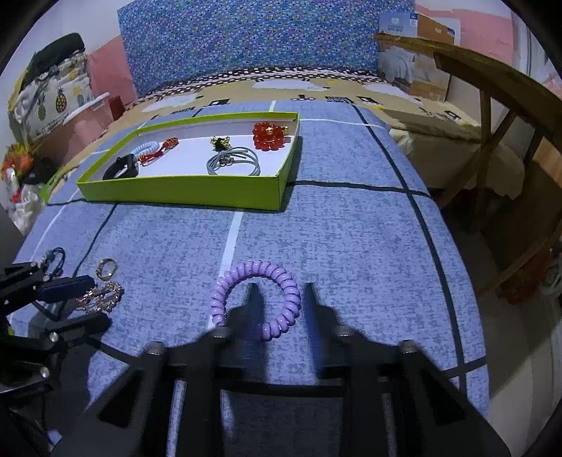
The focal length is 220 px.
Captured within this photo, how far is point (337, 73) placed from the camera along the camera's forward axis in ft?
3.239

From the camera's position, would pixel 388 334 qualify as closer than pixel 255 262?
Yes

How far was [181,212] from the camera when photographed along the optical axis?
0.177 m

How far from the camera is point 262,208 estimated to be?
17.1 centimetres

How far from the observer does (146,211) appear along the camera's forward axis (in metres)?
0.182

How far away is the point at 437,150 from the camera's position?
46.1cm

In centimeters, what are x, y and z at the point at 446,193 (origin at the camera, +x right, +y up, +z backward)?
(55.9, 14.4, -55.8)

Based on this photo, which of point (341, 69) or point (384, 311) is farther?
point (341, 69)

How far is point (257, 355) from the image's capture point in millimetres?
104

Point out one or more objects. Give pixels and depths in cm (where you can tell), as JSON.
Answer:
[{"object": "lime-green tray", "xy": [183, 192], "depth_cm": 16.9}, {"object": "red bead bracelet", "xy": [269, 136]}, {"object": "purple spiral hair tie", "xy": [253, 271]}, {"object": "blue-grey quilted bedspread", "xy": [351, 246], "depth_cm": 14.7}]

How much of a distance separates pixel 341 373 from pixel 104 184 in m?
0.266

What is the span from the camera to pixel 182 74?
1016 millimetres

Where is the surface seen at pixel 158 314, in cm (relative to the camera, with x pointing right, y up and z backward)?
(-7.9, -5.1, -11.8)

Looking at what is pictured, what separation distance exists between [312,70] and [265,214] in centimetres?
131.2

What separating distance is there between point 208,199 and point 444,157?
0.655 m

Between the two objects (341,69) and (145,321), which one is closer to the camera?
(145,321)

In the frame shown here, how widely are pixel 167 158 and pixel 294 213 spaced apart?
0.651 ft

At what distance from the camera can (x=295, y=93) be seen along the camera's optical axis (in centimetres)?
67.4
